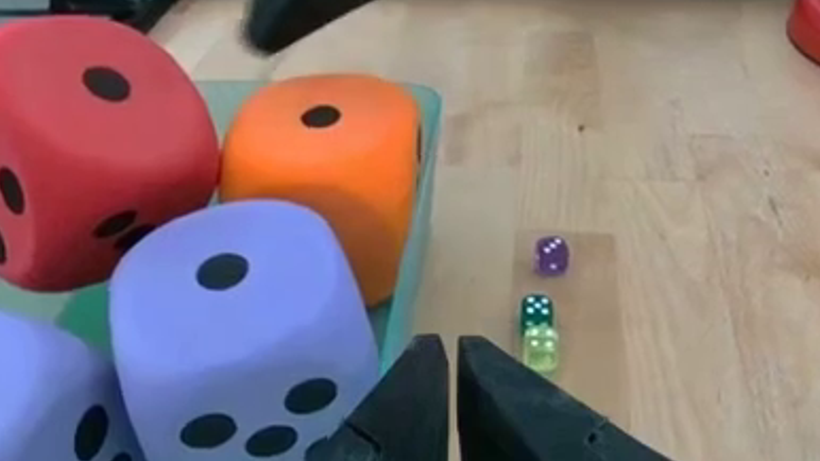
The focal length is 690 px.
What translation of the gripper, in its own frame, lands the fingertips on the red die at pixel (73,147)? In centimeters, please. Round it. 11 left; 1 up; 13 forward
